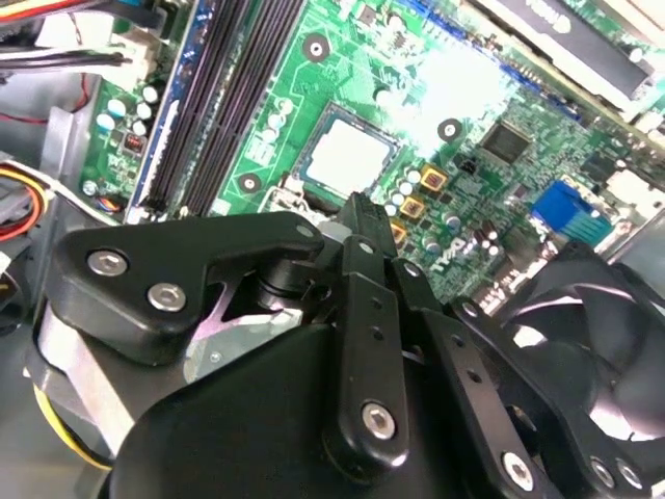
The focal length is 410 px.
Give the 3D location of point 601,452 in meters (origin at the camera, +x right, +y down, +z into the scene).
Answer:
(0.059, 0.045, 0.088)

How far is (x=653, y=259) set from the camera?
7.08 inches

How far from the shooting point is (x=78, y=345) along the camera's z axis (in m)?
0.070

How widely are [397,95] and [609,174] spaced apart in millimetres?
109

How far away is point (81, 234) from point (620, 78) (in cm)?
15.1

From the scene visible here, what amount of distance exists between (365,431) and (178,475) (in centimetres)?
2.6

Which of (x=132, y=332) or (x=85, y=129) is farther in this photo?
(x=85, y=129)

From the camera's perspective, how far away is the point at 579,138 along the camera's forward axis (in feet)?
0.676

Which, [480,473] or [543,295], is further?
[543,295]

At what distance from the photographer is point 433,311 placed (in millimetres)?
104

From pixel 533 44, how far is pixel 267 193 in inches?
5.45

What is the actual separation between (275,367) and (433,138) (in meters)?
0.165

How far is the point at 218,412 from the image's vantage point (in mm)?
60

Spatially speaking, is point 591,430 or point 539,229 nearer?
point 591,430

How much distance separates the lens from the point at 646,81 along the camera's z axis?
4.92 inches

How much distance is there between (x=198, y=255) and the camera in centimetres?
8.5

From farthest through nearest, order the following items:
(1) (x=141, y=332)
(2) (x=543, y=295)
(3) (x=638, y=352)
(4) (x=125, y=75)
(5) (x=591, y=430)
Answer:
(2) (x=543, y=295), (4) (x=125, y=75), (3) (x=638, y=352), (5) (x=591, y=430), (1) (x=141, y=332)

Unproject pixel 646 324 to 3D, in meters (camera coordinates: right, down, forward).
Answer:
(0.109, 0.027, 0.141)

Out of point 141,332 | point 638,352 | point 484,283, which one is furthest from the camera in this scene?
point 484,283

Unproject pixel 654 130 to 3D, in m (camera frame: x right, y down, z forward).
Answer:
(0.105, -0.038, 0.132)

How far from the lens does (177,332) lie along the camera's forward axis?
6.8 cm

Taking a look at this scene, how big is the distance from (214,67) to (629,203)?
0.204 meters

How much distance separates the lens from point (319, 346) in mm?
82
